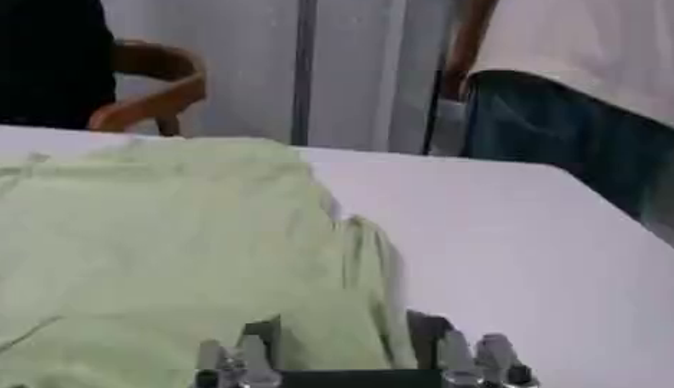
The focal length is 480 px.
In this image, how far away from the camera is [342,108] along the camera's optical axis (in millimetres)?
1814

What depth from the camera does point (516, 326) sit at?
0.943ft

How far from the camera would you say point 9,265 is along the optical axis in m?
0.292

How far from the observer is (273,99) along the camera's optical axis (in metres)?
1.794

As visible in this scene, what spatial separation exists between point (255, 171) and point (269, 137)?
1391 mm

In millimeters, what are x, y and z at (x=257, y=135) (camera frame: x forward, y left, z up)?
(1837, 302, 219)

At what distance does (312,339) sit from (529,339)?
13.0 cm

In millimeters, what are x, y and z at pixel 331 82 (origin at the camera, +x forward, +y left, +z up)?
(1775, 21, 404)

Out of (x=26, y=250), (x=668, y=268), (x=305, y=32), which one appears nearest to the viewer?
(x=26, y=250)

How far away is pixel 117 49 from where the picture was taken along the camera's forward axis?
1339 mm

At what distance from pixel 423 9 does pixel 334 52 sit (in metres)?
0.453

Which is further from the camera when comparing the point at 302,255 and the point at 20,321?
the point at 302,255

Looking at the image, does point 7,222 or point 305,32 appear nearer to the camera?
point 7,222

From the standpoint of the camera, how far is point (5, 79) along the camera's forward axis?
881mm

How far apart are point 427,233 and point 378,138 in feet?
4.535

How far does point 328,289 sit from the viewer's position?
304mm

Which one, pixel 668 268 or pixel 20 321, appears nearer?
pixel 20 321

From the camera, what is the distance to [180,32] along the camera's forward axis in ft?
5.539

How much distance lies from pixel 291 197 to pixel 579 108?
20.64 inches

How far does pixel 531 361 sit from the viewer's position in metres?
0.259

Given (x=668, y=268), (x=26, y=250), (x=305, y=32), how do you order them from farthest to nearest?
(x=305, y=32) → (x=668, y=268) → (x=26, y=250)

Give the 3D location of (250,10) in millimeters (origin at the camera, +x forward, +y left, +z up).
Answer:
(1678, 296, 625)

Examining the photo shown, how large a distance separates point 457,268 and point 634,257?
164 millimetres
